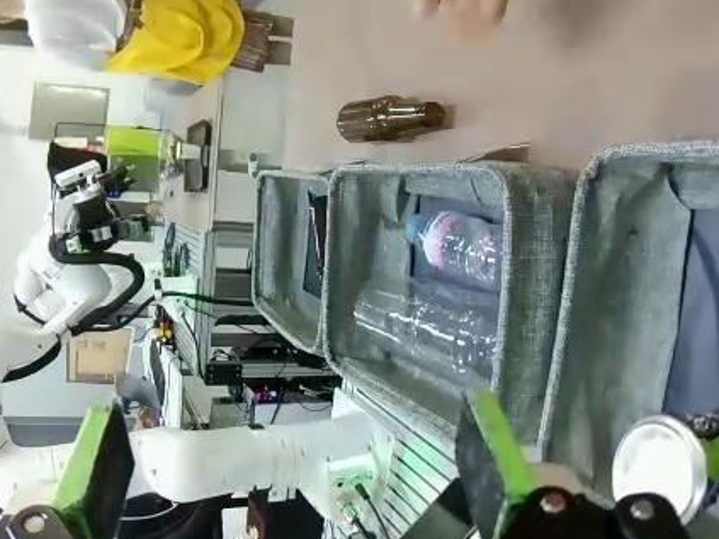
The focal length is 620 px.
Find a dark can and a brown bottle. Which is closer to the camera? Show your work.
Dark can: pixel (689, 459), depth ≈ 20.9 cm
Brown bottle: pixel (383, 118), depth ≈ 67.3 cm
Comparison: 20.9 < 67.3
Closer: dark can
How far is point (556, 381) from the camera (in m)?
0.353
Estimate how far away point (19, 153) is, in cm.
519.6
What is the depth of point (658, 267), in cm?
35.3
